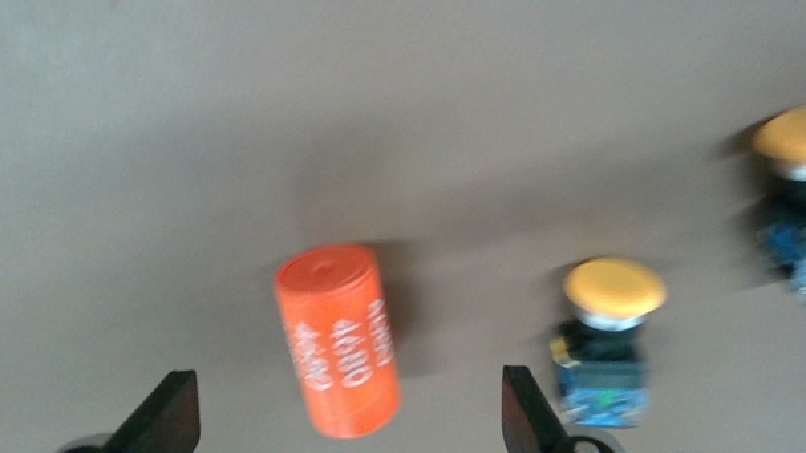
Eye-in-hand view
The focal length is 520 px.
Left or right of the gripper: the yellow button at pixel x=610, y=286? right
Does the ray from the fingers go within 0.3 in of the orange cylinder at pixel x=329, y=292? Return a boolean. false
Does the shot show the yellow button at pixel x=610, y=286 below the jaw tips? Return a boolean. false
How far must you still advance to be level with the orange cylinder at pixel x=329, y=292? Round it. 5 cm
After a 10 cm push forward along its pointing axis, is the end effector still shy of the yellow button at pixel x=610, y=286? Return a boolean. false
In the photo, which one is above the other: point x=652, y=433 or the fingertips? the fingertips
